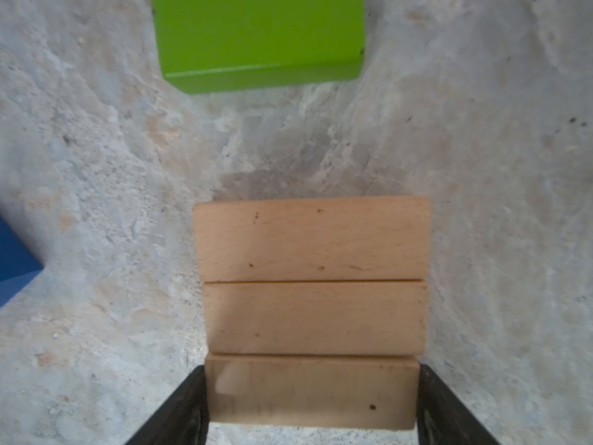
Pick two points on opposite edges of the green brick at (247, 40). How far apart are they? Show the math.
Real size ≈ 6.0 cm
Endpoints: (156, 40), (365, 40)
Size in the image = 365 - 156 = 209 px
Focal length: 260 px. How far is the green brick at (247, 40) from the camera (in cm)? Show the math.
Distance from the camera = focal length × real size / size in the image = 260 × 6.0 / 209 = 7.5 cm
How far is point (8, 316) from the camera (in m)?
0.108
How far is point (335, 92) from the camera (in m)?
0.088
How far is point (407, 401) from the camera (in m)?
0.089
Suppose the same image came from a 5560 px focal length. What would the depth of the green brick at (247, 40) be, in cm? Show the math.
Distance from the camera = focal length × real size / size in the image = 5560 × 6.0 / 209 = 159.6 cm
